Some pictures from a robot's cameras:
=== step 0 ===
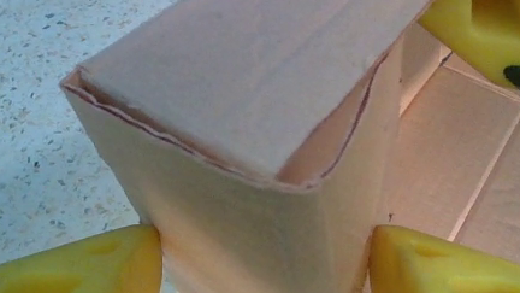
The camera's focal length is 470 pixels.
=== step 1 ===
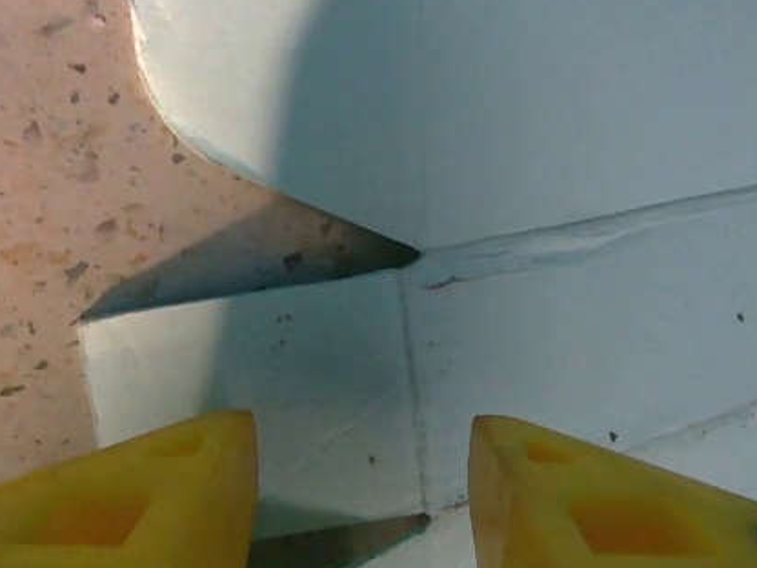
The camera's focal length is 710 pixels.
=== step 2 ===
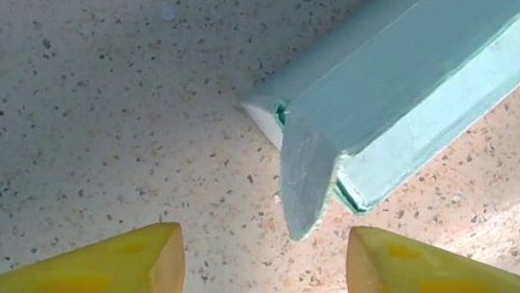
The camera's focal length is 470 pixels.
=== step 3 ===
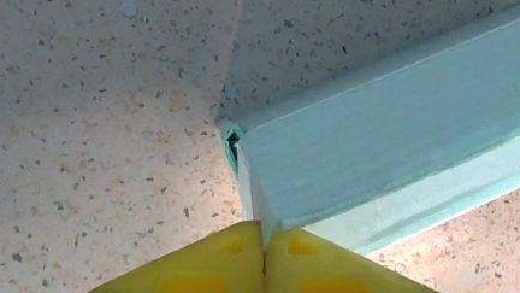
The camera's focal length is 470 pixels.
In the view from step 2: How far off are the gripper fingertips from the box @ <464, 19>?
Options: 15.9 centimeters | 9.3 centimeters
9.3 centimeters

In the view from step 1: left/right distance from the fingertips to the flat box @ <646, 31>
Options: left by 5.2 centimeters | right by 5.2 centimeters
right by 5.2 centimeters

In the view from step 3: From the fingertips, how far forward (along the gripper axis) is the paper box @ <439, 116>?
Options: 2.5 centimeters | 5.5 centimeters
2.5 centimeters

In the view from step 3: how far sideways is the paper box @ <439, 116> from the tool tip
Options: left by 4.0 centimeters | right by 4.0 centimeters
right by 4.0 centimeters

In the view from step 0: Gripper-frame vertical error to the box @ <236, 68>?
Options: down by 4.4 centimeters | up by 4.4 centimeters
up by 4.4 centimeters

